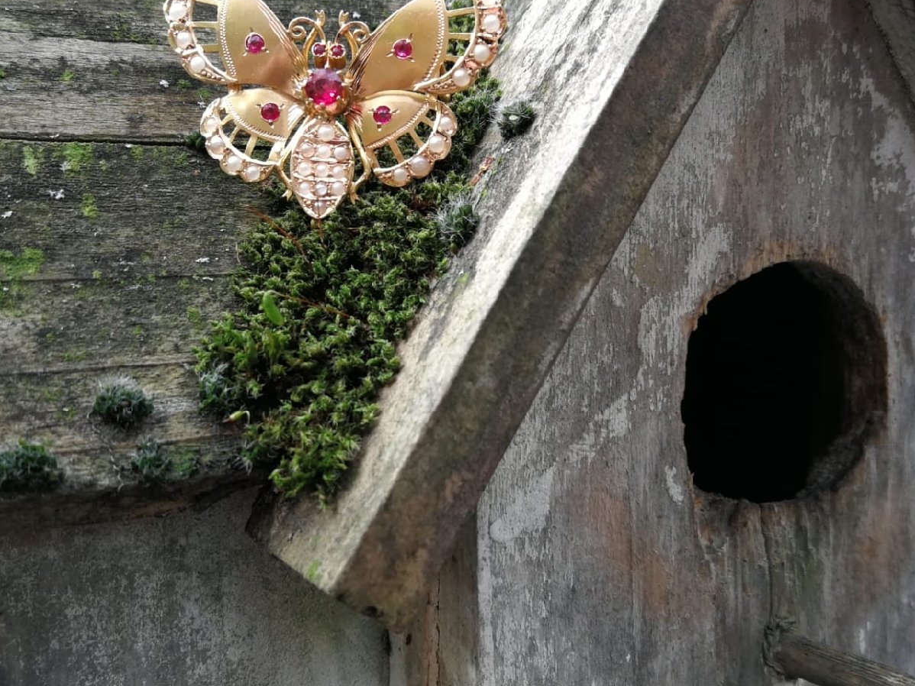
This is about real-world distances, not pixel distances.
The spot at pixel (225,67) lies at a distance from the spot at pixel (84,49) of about 2.5 cm.
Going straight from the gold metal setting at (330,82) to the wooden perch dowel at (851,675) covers 11.1 cm.
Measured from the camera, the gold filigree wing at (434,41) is 17.2 cm away.
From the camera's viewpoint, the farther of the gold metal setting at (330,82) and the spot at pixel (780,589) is the spot at pixel (780,589).
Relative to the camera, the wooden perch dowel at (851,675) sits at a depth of 18.7 cm.
